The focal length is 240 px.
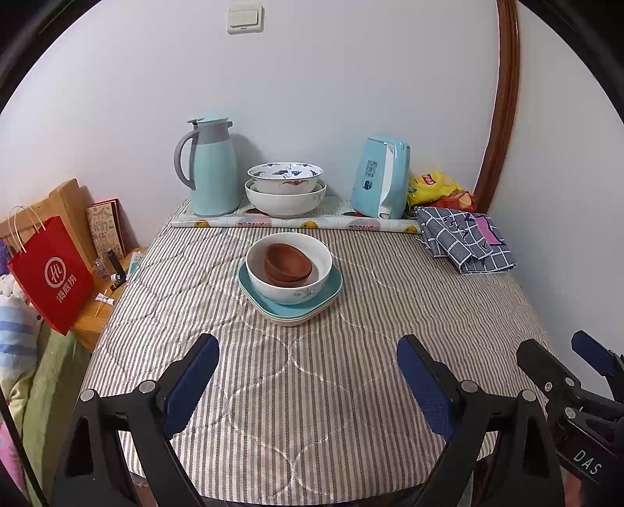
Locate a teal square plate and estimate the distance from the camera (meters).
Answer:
(332,291), 0.349 meters

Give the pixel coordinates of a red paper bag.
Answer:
(53, 281)

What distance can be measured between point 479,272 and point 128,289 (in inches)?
29.60

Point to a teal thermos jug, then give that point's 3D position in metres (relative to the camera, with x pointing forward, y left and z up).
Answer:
[211,168], at (0.481, 0.222, 0.235)

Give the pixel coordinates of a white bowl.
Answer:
[291, 287]

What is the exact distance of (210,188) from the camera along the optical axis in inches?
19.95

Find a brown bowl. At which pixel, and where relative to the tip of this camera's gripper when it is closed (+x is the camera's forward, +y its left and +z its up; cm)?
(288,266), offset (22.5, 3.0, 4.2)

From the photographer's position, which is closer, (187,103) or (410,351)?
(410,351)

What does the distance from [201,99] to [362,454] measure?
79.5 cm

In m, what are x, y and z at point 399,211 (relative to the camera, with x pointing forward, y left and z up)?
(0.565, -0.230, 0.152)

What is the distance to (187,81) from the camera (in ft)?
1.40

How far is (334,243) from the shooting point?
0.50 metres

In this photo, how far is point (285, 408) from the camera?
9.78 inches

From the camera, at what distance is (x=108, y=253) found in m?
0.54

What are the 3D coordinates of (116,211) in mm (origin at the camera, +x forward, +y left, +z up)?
(613, 664, 205)

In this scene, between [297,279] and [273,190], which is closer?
[297,279]

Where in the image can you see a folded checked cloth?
(466, 238)

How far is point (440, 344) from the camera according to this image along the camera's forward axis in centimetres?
32.2

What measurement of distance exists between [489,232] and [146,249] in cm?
110.0

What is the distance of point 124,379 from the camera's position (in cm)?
23.7

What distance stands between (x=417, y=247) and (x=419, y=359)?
0.48m

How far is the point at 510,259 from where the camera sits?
455 mm

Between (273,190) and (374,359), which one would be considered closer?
(374,359)
